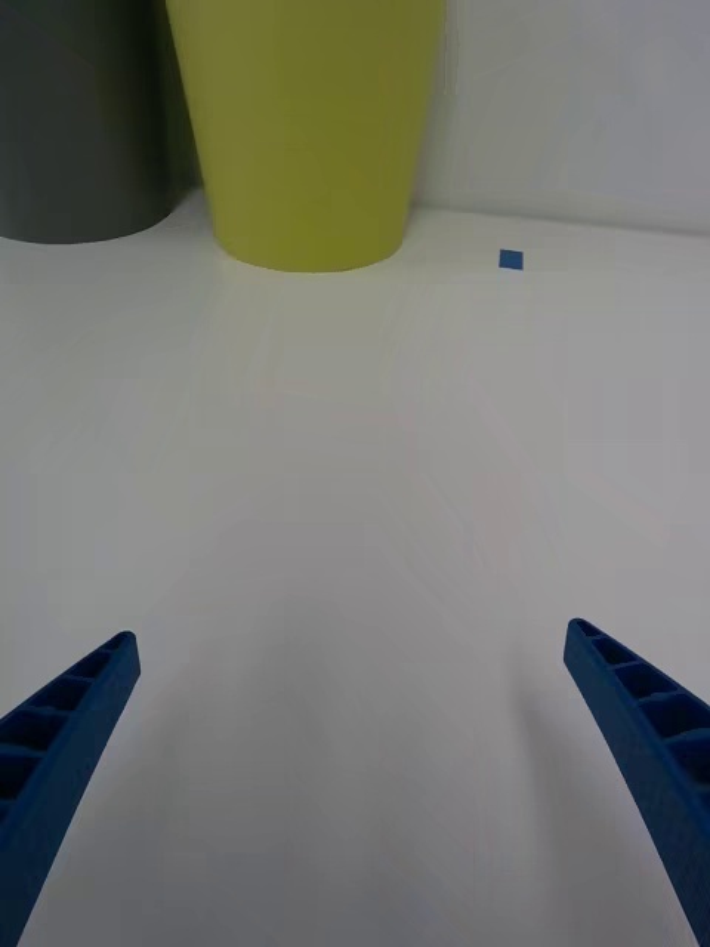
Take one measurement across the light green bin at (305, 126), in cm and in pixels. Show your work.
Actual size ~ 16.3 cm
Edge pixels: (194, 136), (422, 136)
Apparent size = 422 - 194 = 228 px
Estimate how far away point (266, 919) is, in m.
0.148
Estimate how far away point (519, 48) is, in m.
0.462
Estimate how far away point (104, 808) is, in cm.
16.5
